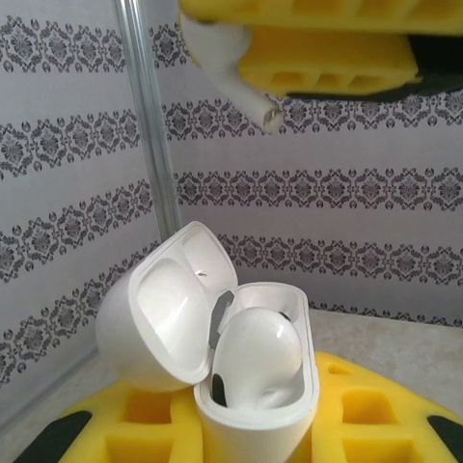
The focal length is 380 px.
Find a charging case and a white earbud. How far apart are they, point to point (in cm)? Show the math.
Charging case: at (163, 313), depth ≈ 6.6 cm
White earbud: at (258, 356), depth ≈ 6.3 cm
Gap across the image ≈ 1.8 cm
Depth gap = 6.6 − 6.3 = 0.3 cm
Straight-line distance = √(gap across the image² + depth gap²) = √(1.8² + 0.3²) = 1.8 cm
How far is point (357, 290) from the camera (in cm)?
71.3
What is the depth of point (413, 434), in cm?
5.7
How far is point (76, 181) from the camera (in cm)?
61.6
